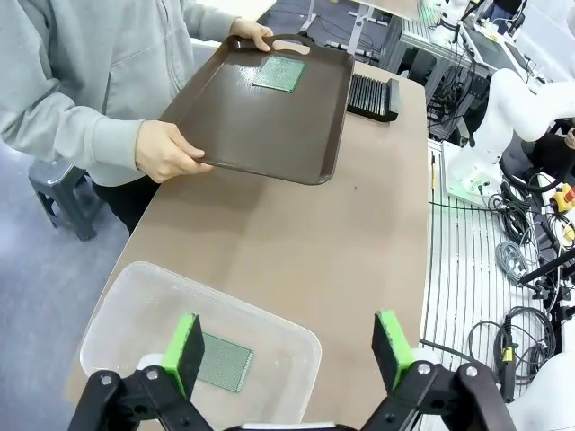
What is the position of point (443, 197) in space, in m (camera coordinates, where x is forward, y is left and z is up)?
(0.940, -0.488, 0.069)

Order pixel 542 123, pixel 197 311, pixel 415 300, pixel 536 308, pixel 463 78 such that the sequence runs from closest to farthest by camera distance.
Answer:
pixel 197 311 < pixel 415 300 < pixel 542 123 < pixel 536 308 < pixel 463 78

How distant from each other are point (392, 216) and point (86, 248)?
1437mm

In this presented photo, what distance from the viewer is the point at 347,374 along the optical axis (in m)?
0.510

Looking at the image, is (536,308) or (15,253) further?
(15,253)

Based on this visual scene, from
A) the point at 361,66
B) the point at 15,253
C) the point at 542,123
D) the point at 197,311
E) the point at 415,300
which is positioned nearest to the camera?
the point at 197,311

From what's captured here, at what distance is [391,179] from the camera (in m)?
0.756

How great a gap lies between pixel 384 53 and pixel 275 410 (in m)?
2.673

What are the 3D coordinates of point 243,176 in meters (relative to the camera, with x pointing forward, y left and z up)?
(0.696, 0.097, 0.094)

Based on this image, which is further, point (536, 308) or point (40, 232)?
point (40, 232)

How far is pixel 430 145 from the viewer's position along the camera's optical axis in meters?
1.053

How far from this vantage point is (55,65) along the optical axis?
0.409 meters

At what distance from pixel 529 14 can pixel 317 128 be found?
2.239 m

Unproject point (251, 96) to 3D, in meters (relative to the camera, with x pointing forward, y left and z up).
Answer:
(0.569, 0.068, 0.228)

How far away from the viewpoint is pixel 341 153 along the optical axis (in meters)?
0.774

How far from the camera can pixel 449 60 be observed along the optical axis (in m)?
1.583

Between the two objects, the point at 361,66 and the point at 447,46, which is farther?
the point at 447,46

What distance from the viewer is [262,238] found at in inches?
24.61

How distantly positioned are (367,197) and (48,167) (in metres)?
1.311

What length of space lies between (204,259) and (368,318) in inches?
12.71

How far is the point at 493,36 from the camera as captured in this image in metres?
1.815

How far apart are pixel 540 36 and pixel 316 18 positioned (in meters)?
2.280

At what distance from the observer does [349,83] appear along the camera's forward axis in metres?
0.573
